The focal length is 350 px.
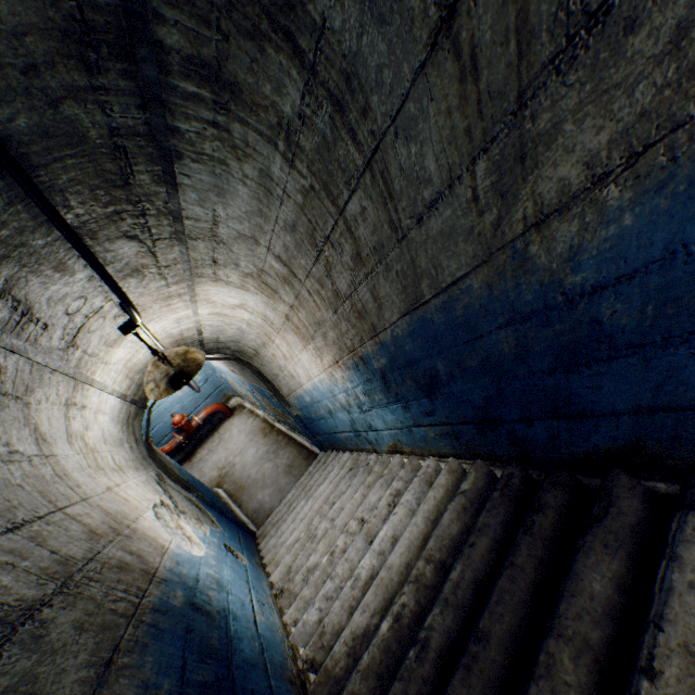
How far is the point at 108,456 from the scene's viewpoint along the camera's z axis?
262 centimetres

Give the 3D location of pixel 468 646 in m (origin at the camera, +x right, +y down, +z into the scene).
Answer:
(0.52, 1.29, 1.49)

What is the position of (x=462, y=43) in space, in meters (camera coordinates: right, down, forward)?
(0.28, -0.73, 0.84)

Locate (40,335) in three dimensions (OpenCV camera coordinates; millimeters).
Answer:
(-1372, -56, 1555)

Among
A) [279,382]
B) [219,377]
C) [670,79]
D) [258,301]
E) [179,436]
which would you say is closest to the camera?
[670,79]

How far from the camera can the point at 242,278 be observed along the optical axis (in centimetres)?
239

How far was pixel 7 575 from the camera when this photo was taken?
3.48 ft

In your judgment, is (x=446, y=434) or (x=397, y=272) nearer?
(x=397, y=272)

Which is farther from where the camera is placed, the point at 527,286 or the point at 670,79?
the point at 527,286

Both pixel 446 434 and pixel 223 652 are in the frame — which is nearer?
pixel 223 652

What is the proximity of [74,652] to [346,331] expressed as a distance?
1835 millimetres

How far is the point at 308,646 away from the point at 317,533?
1.31 meters

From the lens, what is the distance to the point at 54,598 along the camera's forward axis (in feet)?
3.73

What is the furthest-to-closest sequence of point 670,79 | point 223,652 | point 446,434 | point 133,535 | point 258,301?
point 258,301, point 446,434, point 133,535, point 223,652, point 670,79

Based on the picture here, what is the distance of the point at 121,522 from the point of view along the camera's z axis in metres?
2.04

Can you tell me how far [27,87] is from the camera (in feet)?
2.85

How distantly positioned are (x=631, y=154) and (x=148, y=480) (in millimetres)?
3951

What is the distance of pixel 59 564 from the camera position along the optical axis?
1.30 metres

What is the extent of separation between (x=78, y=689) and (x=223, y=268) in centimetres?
194

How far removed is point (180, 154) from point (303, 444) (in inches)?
232

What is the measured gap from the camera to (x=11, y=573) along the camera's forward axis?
1.08m

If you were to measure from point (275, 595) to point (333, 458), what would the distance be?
2.03 m

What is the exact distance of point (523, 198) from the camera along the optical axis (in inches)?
39.8
